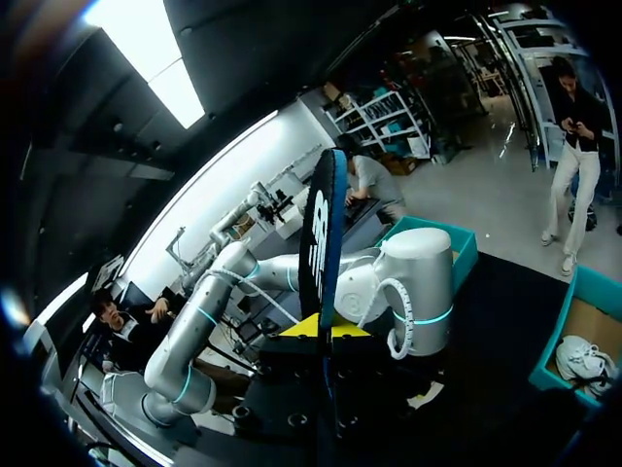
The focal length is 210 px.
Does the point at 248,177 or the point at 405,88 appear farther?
the point at 248,177

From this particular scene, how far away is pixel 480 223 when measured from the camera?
158.8 cm

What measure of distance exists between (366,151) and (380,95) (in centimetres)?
174.5

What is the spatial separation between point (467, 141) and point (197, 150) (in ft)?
18.432

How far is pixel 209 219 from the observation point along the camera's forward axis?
13.432 ft

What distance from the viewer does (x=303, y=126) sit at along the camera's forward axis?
440.7 cm

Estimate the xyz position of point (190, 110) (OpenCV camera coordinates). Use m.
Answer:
(-1.366, -1.292, 1.396)

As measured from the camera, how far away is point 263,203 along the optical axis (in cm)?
164.0

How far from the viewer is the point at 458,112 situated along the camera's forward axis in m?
3.752

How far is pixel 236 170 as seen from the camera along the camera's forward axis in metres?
4.112

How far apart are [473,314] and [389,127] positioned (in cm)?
378.4

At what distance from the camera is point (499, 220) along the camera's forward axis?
1.440 metres

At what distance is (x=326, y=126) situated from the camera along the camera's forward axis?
14.777 feet

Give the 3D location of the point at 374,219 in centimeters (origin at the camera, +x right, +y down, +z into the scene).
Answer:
(36.5, -15.2, 151.1)

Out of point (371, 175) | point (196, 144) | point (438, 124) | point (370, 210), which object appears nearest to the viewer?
point (370, 210)

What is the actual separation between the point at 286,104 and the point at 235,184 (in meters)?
2.296

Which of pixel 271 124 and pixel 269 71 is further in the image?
pixel 271 124
